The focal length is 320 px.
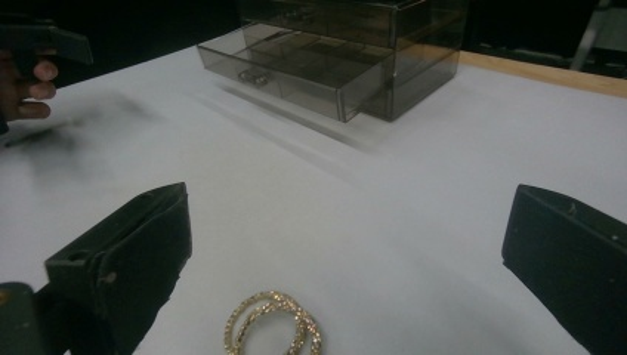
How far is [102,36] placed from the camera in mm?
542

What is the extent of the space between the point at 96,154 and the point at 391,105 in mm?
300

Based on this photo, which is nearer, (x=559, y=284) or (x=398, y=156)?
(x=559, y=284)

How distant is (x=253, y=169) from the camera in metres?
0.282

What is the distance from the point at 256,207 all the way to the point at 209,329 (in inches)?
3.66

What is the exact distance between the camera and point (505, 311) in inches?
6.61

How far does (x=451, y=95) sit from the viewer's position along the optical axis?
347 millimetres

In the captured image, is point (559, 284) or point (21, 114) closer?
point (559, 284)

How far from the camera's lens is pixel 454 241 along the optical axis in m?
0.205

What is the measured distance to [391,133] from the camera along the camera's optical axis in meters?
0.304

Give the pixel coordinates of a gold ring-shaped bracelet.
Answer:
(274,326)

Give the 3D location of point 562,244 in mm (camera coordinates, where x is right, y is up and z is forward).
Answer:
(56, -15, 71)

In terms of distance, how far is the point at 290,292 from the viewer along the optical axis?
18.9 centimetres

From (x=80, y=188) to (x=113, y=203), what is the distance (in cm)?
4.7

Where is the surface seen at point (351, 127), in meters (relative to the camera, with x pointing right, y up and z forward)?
(0.038, 0.049, 0.319)

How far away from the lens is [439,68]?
0.345 metres

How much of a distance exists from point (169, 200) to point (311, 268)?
0.137 meters
